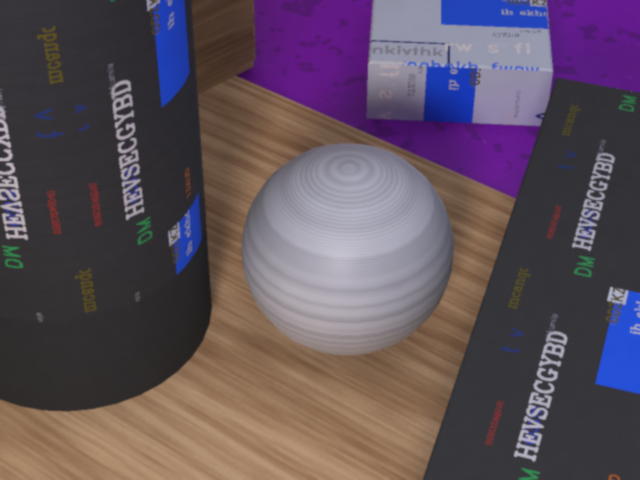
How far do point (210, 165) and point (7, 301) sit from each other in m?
0.137

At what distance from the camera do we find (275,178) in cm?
43.8

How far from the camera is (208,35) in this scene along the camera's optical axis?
1.813 feet

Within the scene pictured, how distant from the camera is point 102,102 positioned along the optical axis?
1.219 ft

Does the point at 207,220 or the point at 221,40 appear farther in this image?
the point at 221,40

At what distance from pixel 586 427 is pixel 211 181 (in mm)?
203

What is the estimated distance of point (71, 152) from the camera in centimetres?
37.7

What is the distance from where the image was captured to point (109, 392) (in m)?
0.442

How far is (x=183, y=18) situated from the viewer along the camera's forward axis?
0.387 m

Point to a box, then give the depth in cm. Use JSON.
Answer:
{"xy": [460, 61], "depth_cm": 53.9}

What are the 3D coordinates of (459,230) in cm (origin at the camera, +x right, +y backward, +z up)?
(5.0, -50.7, 0.3)

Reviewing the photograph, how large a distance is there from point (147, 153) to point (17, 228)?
41 millimetres

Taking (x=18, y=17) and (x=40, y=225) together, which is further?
(x=40, y=225)

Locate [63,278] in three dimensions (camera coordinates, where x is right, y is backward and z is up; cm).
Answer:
(-7.3, -40.6, -1.1)

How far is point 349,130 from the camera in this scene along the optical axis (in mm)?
549

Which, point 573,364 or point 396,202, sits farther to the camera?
point 396,202

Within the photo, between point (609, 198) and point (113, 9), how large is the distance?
6.59 inches

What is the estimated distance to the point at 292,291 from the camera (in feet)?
1.392
